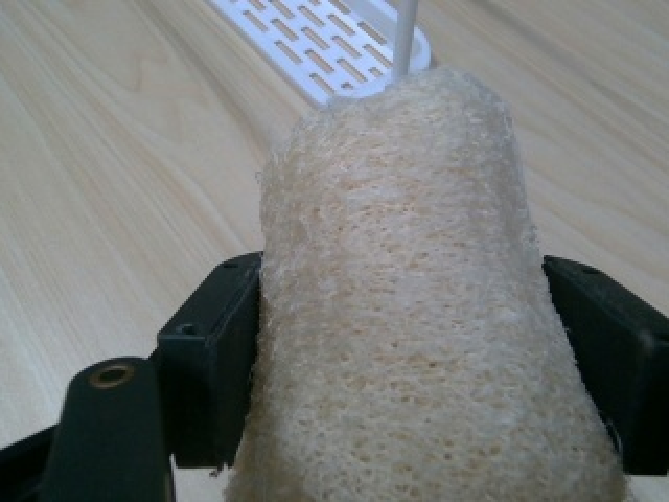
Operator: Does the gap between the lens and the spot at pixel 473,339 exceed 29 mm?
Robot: Yes
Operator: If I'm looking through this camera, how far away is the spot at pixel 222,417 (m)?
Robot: 0.072
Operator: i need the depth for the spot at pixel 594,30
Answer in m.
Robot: 0.254
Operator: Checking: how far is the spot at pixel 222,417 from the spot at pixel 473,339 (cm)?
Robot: 4.1
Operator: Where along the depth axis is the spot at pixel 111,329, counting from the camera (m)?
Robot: 0.181
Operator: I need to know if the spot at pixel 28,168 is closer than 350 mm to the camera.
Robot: Yes
